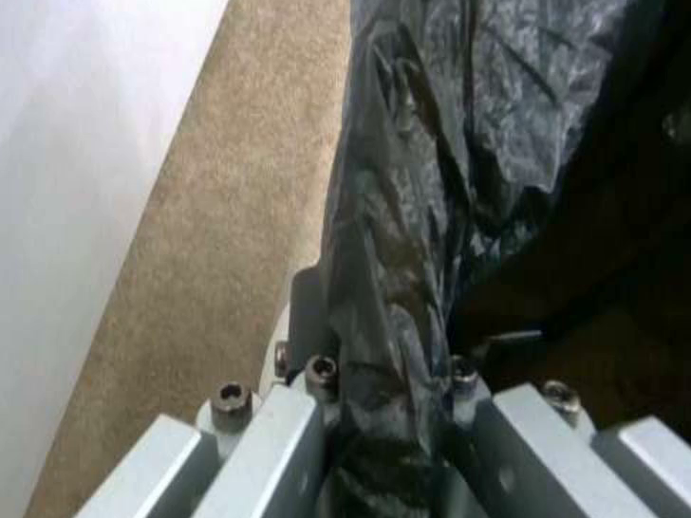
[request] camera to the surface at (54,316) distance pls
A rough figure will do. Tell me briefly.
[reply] Roughly 273 millimetres from the viewpoint.
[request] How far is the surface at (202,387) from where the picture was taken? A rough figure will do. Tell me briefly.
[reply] The depth is 375 millimetres.
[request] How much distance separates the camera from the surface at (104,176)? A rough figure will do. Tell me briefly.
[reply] It's about 303 millimetres away.
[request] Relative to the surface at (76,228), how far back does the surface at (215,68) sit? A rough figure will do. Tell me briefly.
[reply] It's 241 millimetres farther away.
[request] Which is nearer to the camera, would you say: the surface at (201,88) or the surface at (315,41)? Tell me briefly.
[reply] The surface at (201,88) is closer.
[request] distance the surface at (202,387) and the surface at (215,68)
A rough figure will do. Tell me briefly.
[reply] They're about 282 millimetres apart.
